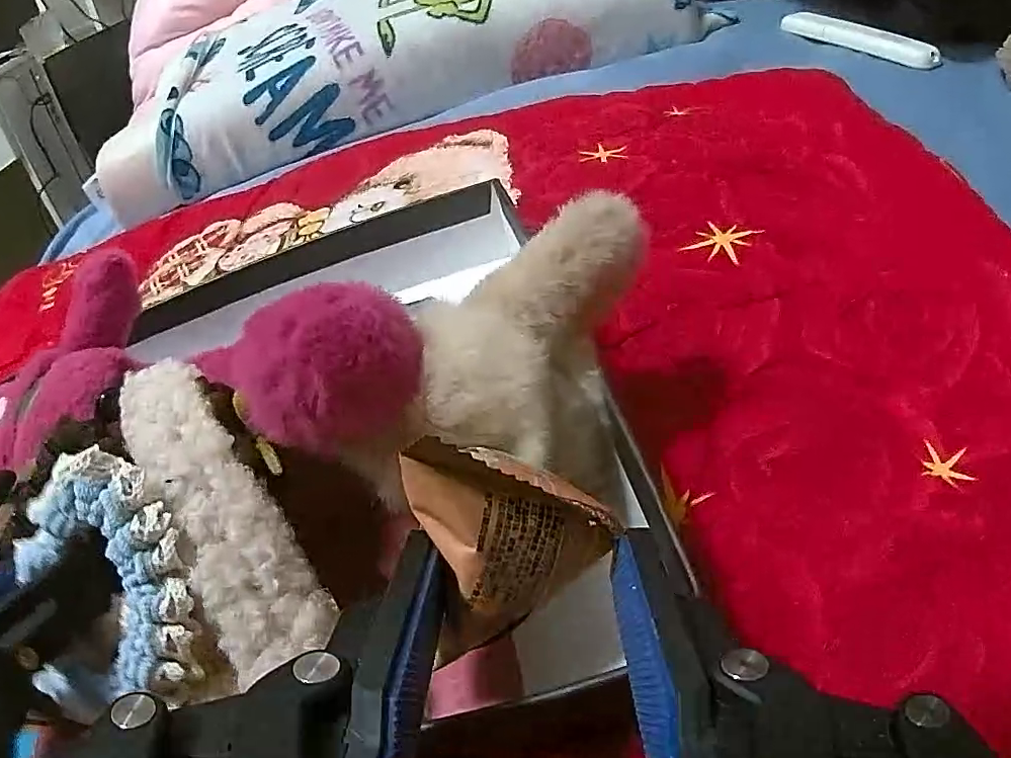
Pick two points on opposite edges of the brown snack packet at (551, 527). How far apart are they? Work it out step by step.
Actual size ≈ 3.5 cm
Opposite edges: (438, 551), (614, 514)
Apparent size = sqrt((614 - 438)^2 + (551 - 514)^2) = 180 px
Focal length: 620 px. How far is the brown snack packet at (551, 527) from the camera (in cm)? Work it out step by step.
Distance = focal length * actual size / apparent size = 620 * 3.5 / 180 = 12.1 cm
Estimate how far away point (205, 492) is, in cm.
13.0
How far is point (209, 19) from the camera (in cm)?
77.0
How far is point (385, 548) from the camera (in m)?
0.155
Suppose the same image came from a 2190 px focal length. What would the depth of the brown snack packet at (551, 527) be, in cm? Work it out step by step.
Distance = focal length * actual size / apparent size = 2190 * 3.5 / 180 = 42.6 cm
